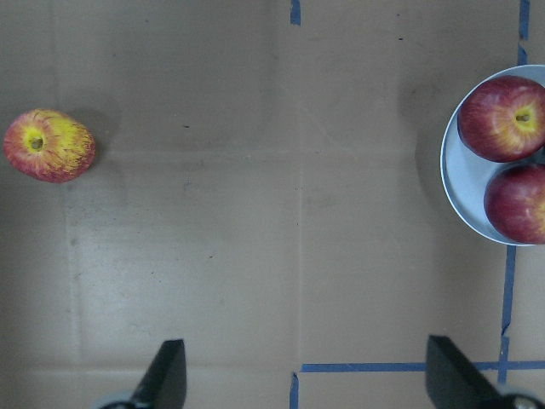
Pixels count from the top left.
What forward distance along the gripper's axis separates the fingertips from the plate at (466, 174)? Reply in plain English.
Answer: The forward offset of the plate at (466, 174) from the gripper's fingertips along the gripper's axis is 26.3 cm.
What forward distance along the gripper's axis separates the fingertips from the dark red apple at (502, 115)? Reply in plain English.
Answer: The forward offset of the dark red apple at (502, 115) from the gripper's fingertips along the gripper's axis is 20.2 cm.
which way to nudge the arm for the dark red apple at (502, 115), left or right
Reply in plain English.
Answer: To bring the tool in line with the dark red apple at (502, 115), nudge it right.
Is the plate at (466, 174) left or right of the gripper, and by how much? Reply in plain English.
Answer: Measured left/right from the fingertips, the plate at (466, 174) sits 18.7 cm right.
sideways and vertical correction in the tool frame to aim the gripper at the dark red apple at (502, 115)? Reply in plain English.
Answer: In gripper coordinates, pointing the fingers straight at the dark red apple at (502, 115) calls for a shift of 18.7 cm right and 11.7 cm up.
